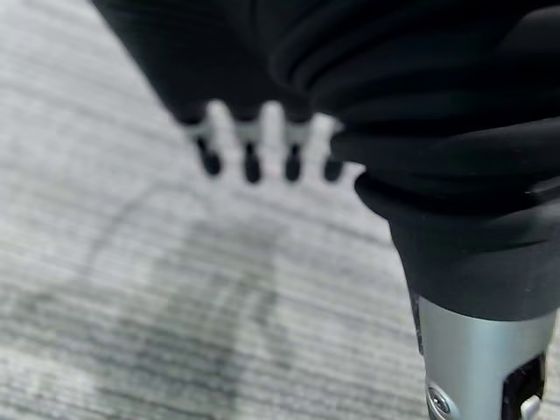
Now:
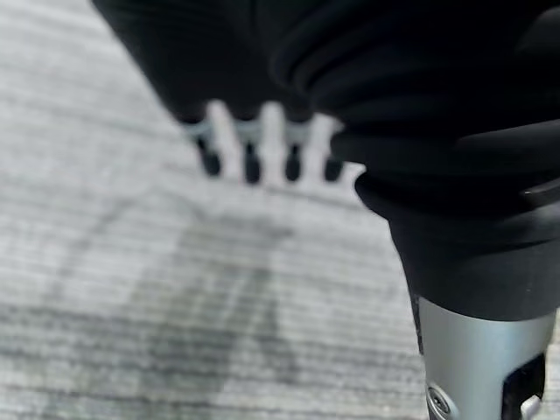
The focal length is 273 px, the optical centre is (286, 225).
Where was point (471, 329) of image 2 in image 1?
on the gripper
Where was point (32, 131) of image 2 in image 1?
[128, 158]
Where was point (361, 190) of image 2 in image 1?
on the gripper
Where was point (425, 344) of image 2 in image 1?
on the gripper
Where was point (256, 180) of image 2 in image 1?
on the gripper
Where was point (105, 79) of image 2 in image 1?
hidden
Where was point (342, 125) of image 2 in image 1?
on the gripper
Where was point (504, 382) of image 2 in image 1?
on the gripper
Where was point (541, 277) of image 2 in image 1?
on the gripper
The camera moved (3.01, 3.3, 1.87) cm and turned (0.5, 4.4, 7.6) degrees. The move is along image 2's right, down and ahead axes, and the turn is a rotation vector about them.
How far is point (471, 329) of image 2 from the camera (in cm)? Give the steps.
Match in image 1: it moves with the camera, so can't triangulate
Depth by eye ≈ 7.1 cm
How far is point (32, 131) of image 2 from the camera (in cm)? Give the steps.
Match in image 1: (128, 158)
Lens distortion: small
With the camera's turn undone = (128, 158) rotated by (-0.5, -4.4, -7.6) degrees = (91, 181)
Shift in x = 91 − 32 = 59 px
Pixels from centre = 91 − 286 = -195 px
Depth = (focal length × move right − pixels from centre × move ahead) / shift = (273 × 3.01 − (-195) × 1.87) / 59 = (821.73 − (-364.65)) / 59 = 1186.38 / 59 = 20.1 cm
